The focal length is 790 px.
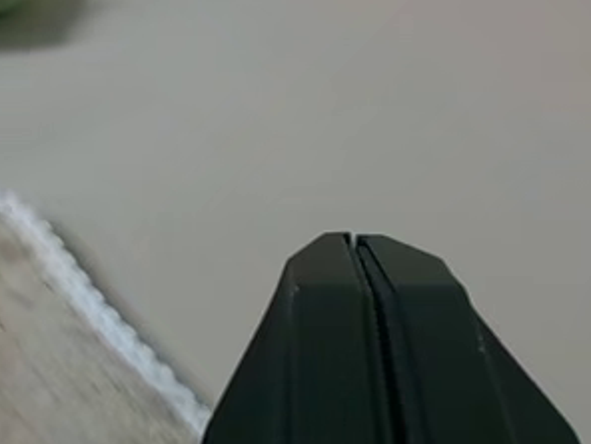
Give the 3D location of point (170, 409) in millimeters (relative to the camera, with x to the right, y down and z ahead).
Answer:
(-35, 52, 221)

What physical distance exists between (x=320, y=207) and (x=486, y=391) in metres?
0.229

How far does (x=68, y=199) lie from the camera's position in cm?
29.7

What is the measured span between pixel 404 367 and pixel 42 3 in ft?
1.421

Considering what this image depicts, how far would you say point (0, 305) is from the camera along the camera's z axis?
25.1 cm

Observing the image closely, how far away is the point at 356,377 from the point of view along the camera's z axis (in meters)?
0.067

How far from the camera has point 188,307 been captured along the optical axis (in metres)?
0.253

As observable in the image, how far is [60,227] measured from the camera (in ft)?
0.930

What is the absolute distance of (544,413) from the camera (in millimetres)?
67

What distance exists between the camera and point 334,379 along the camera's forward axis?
6.6 cm

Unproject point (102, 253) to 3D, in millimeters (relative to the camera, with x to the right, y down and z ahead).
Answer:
(-67, 11, 273)

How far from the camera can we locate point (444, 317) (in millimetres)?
74

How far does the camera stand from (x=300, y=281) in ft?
0.254

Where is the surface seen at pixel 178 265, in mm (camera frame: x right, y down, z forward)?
(-40, 14, 269)
